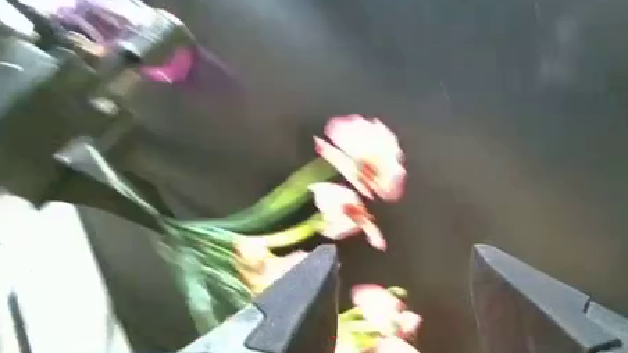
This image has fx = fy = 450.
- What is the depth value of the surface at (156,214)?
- Approximately 0.308 meters.
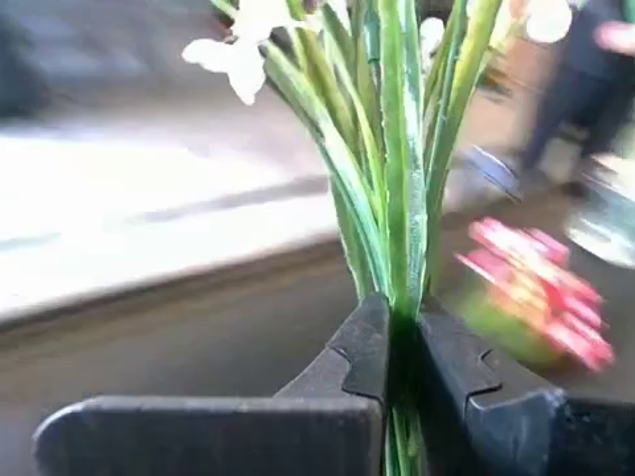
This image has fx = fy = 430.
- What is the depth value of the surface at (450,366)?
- Approximately 0.066 meters.
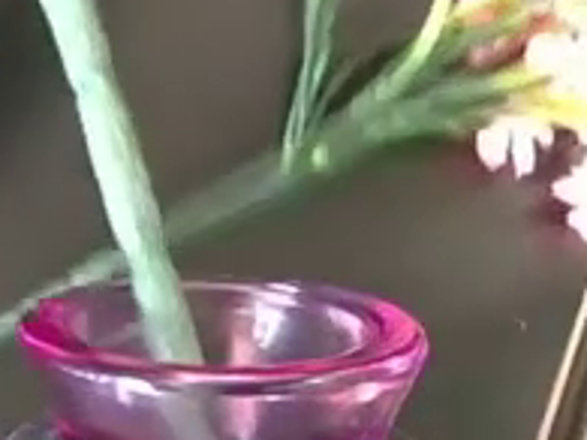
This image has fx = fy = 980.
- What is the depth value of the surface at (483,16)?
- Approximately 0.414 meters.
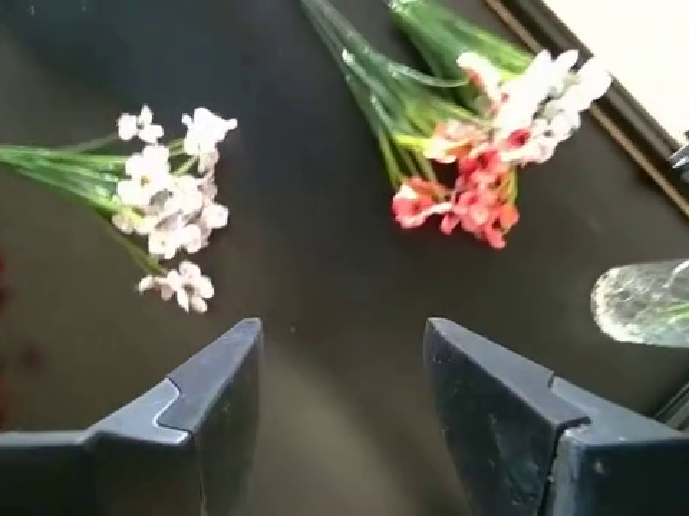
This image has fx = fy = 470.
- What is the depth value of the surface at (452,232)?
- Approximately 0.407 meters.
